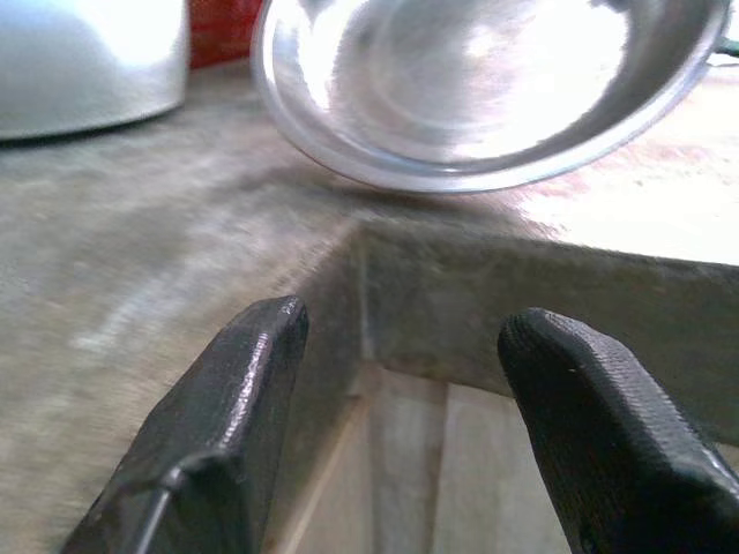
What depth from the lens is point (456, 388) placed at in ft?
0.693

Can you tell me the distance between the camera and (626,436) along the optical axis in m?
0.061

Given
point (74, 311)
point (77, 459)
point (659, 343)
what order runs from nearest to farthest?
point (77, 459) → point (74, 311) → point (659, 343)

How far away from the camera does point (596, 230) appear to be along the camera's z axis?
163mm

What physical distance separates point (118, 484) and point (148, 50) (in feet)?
1.013

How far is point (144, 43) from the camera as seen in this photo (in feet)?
0.950

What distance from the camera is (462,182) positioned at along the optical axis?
0.166m

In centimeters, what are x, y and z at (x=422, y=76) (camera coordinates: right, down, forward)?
(2.2, -8.7, 20.6)

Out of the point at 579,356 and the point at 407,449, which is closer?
the point at 579,356

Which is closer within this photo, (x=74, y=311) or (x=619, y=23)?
(x=74, y=311)

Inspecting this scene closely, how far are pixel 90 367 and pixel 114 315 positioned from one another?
2.1 cm

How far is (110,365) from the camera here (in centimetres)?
11.1

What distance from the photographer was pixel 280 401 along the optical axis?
0.084 m

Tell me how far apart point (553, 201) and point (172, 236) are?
0.472 ft

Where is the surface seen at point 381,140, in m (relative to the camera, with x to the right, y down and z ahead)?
(0.004, -0.058, 0.201)

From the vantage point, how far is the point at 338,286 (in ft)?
0.541

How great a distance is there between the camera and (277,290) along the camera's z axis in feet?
0.450

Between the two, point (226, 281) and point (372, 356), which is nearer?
point (226, 281)

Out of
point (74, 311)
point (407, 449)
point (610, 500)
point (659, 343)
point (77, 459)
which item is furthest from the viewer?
point (407, 449)

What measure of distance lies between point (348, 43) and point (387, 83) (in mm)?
32

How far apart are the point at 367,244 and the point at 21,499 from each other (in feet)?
0.408

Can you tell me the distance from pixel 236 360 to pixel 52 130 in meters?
0.278

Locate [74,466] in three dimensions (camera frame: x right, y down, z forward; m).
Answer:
(-0.055, 0.035, 0.086)
